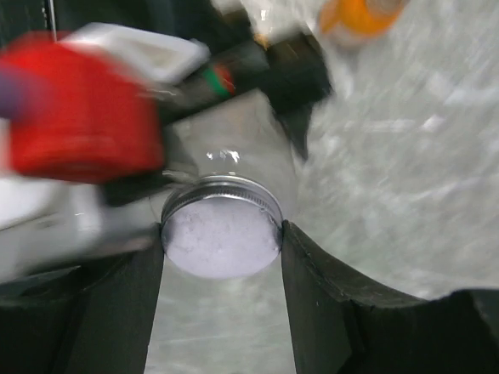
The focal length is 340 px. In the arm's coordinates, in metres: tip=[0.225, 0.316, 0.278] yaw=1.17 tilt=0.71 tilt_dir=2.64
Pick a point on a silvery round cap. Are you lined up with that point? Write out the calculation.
Silvery round cap: pixel (222, 220)
Where the gripper would land if lowered straight down: (221, 229)
Offset right in the picture ≈ 0.000 m
Offset up in the picture ≈ 0.008 m
Picture right, in the arm's axes = (cos(yaw), sin(yaw)) = (cos(1.17), sin(1.17)) = (0.390, 0.921)
Picture up, in the arm's axes = (-sin(yaw), cos(yaw)) = (-0.921, 0.390)
Move = offset right × picture right + offset up × picture up = 0.000 × (0.390, 0.921) + 0.008 × (-0.921, 0.390) = (-0.007, 0.003) m
New position = tip + move = (0.225, 0.316) + (-0.007, 0.003) = (0.218, 0.319) m
Distance to move = √((-0.007)² + 0.003²) = 0.008 m
Lined up (within 0.02 m)? 0.008 < 0.02, so yes
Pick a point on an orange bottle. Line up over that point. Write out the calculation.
Orange bottle: pixel (358, 14)
Where the gripper would land if lowered straight down: (221, 229)
Offset right in the picture ≈ 0.134 m
Offset up in the picture ≈ 0.150 m
Picture right, in the arm's axes = (cos(yaw), sin(yaw)) = (cos(1.17), sin(1.17)) = (0.390, 0.921)
Picture up, in the arm's axes = (-sin(yaw), cos(yaw)) = (-0.921, 0.390)
Move = offset right × picture right + offset up × picture up = 0.134 × (0.390, 0.921) + 0.150 × (-0.921, 0.390) = (-0.086, 0.182) m
New position = tip + move = (0.225, 0.316) + (-0.086, 0.182) = (0.139, 0.498) m
Distance to move = √((-0.086)² + 0.182²) = 0.201 m
Lined up already (within 0.02 m)? 0.201 ≥ 0.02, so no
